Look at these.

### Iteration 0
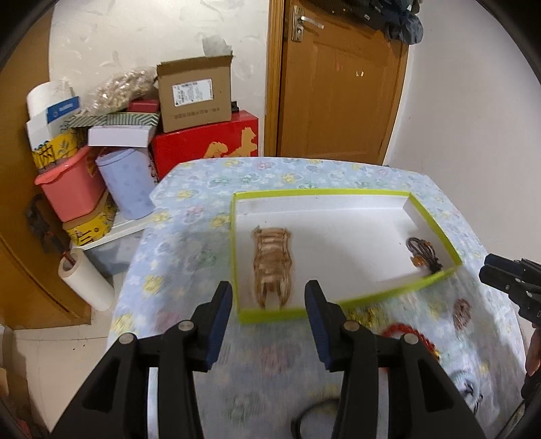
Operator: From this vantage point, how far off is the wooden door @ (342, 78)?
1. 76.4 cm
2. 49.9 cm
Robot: 1
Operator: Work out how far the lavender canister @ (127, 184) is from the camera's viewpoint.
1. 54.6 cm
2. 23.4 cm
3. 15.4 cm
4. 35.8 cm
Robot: 1

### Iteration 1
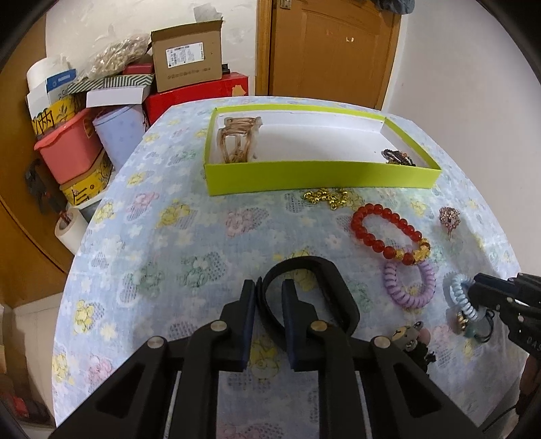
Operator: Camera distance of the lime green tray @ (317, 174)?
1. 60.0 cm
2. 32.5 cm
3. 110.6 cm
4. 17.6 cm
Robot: 4
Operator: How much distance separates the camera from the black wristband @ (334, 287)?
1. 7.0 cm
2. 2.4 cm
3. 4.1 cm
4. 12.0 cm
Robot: 4
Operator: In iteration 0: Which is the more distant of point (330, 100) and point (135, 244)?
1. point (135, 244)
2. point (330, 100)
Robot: 2
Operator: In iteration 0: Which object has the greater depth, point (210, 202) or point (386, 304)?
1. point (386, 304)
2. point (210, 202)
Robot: 2
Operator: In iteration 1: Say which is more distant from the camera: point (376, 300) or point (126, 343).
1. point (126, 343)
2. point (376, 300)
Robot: 2
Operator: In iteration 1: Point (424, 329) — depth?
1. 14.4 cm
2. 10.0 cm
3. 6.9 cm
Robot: 2
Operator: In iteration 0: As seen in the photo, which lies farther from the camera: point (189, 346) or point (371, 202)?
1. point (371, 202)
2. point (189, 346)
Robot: 1
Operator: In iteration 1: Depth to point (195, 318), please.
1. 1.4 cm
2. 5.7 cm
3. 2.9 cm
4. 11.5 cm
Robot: 4
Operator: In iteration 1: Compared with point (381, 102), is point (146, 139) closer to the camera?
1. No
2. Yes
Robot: 2
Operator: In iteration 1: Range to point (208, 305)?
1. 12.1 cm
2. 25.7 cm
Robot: 1
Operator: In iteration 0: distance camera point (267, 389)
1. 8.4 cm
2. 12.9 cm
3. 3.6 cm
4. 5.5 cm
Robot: 2
